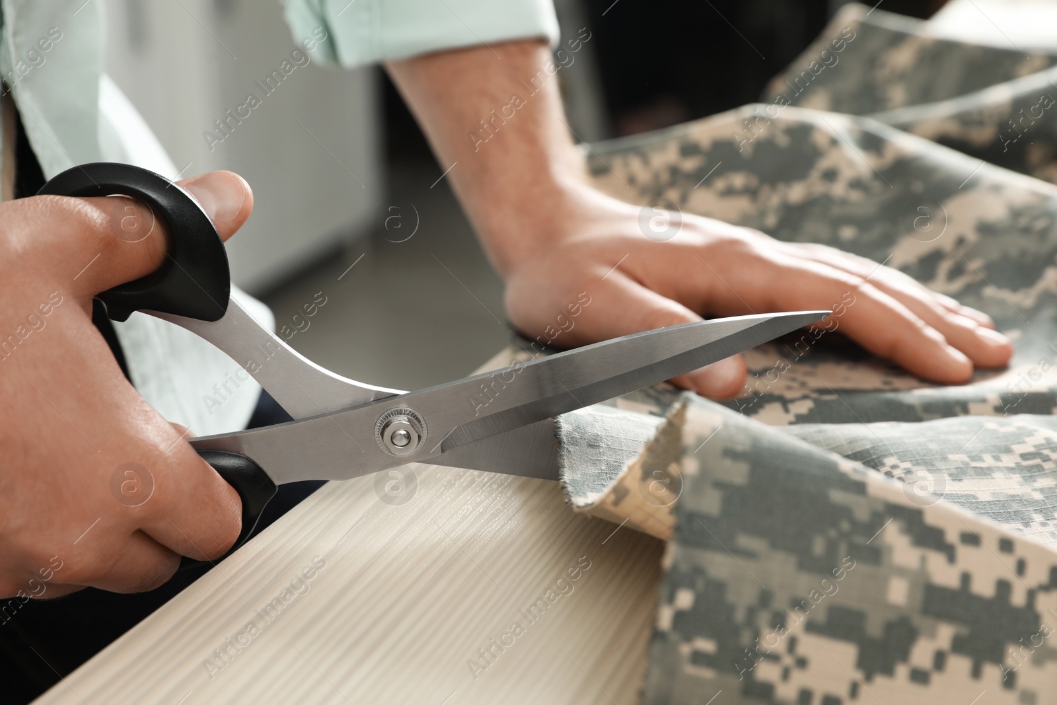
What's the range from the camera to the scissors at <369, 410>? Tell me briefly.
The z-distance from the camera to the scissors at <369, 410> is 0.318 m.
